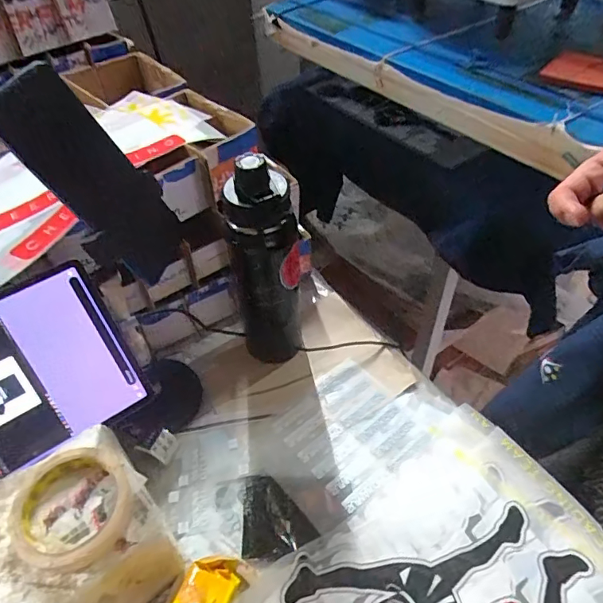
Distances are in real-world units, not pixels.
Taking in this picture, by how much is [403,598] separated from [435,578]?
37 mm

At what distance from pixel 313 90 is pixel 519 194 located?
40.6 centimetres

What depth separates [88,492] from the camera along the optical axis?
40.3 centimetres

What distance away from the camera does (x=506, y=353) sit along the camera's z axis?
153.1 cm

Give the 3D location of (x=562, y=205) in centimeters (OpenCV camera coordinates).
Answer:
(17.3, -6.4, 32.0)

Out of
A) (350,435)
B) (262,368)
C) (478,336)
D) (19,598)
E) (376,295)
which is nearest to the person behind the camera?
(19,598)

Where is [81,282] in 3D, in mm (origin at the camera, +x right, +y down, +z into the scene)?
(-213, -19, 450)

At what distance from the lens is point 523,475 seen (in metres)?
0.497

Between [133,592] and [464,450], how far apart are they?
364 mm

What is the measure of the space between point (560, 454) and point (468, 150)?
1.382 ft

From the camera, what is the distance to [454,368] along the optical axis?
152.6cm

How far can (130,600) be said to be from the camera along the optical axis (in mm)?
418

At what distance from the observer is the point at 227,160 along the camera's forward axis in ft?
1.866

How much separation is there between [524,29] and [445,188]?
259 millimetres

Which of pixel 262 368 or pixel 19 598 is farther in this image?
pixel 262 368

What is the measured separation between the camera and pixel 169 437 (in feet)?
1.705

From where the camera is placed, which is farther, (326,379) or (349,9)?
(349,9)

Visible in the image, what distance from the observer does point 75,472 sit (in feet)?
1.353

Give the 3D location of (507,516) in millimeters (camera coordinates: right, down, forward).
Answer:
(208, 218, 482)

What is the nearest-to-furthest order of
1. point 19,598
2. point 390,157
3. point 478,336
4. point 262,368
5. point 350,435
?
1. point 19,598
2. point 350,435
3. point 262,368
4. point 390,157
5. point 478,336

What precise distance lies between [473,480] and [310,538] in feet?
0.607

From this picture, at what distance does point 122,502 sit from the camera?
1.263ft
